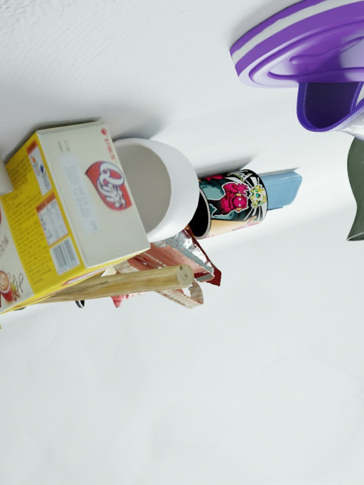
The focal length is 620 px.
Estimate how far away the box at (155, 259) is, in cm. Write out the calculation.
Endpoints: (109, 270), (220, 274)
Physical size ≈ 14.0 cm
Size in pixels = √((220 − 109)² + (274 − 270)²) = 111 px
Depth = focal length × physical size / size in pixels = 620 × 14.0 / 111 = 78.2 cm
